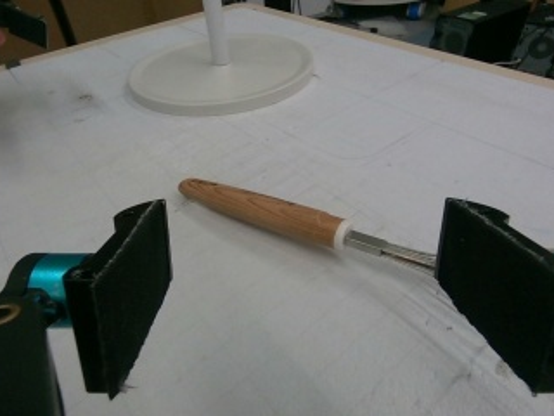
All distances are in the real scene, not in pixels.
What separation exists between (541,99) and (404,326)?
0.282 metres

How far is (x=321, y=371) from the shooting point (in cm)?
16.5

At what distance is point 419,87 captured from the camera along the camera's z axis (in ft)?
1.234

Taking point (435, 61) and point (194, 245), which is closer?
point (194, 245)

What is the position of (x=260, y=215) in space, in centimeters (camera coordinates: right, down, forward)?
(-1.0, 0.5, 22.2)

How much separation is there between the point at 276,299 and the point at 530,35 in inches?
69.62

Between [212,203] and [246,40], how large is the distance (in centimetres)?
31.9

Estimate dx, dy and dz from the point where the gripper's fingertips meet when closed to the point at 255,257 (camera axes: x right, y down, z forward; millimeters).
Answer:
(-18, 20, 106)

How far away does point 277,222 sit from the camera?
21.7cm

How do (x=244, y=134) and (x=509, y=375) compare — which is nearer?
(x=509, y=375)

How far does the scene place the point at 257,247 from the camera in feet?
0.738

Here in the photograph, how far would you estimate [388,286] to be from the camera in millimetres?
199

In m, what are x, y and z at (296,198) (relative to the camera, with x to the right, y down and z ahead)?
(0.013, -0.006, 0.257)

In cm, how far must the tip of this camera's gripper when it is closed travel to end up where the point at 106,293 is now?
5.8

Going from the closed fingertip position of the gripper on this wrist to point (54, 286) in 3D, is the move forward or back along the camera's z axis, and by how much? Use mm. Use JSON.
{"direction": "back", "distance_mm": 41}

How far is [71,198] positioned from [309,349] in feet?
0.666

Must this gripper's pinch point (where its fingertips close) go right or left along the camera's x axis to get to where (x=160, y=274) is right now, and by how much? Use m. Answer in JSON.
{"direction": "left", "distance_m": 0.034}

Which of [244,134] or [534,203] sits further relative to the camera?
[244,134]

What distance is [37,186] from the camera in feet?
0.931

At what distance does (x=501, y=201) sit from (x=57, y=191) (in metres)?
0.311

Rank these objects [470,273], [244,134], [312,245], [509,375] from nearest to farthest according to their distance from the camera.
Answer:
[470,273], [509,375], [312,245], [244,134]

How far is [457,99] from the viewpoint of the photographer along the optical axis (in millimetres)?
352

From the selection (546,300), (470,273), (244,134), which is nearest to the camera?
(546,300)

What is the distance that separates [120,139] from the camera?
33.0 cm

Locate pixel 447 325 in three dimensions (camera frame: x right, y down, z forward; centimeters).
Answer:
(8.0, 5.5, 18.0)

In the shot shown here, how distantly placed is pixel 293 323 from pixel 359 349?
3.3 centimetres

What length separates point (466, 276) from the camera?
9.2 cm
